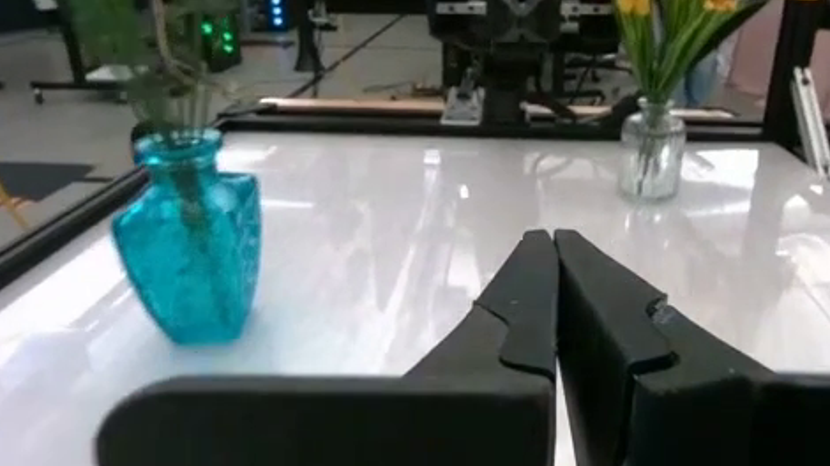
how long is the thing, the blue vase
Answer in inches. -> 5.0 inches
